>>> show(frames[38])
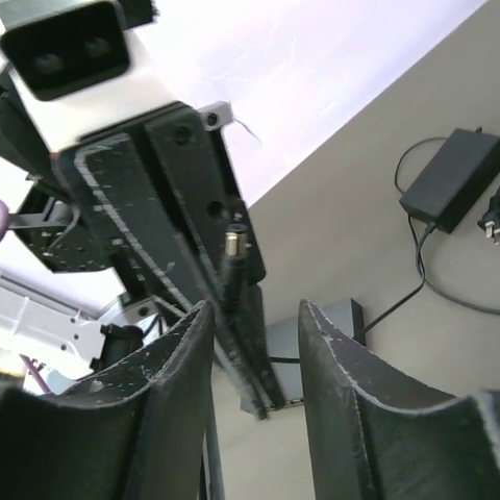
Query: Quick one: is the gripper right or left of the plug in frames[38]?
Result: left
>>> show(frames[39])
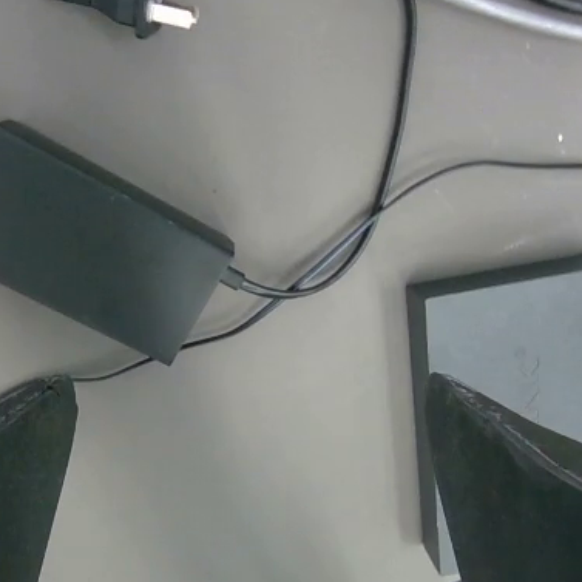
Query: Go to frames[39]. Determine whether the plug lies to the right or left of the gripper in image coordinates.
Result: left
